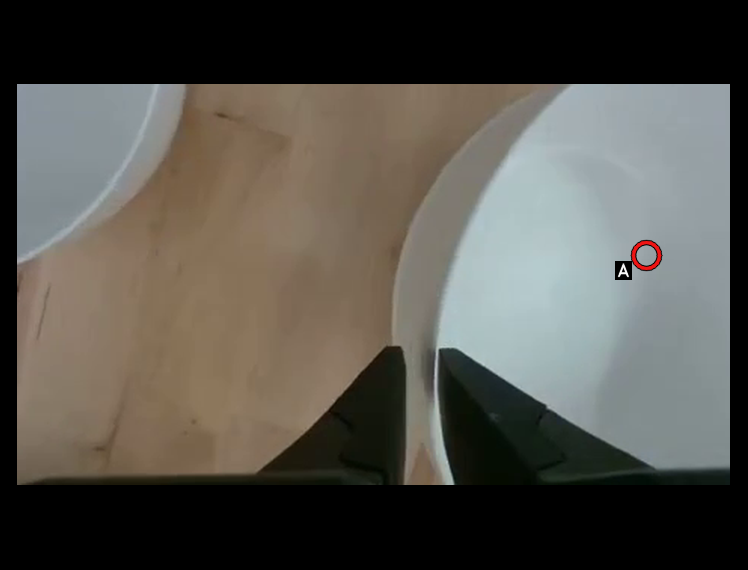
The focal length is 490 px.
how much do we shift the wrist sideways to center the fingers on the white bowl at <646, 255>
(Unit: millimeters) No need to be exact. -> 94 right
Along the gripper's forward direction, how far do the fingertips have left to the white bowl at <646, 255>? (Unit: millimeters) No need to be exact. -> 91
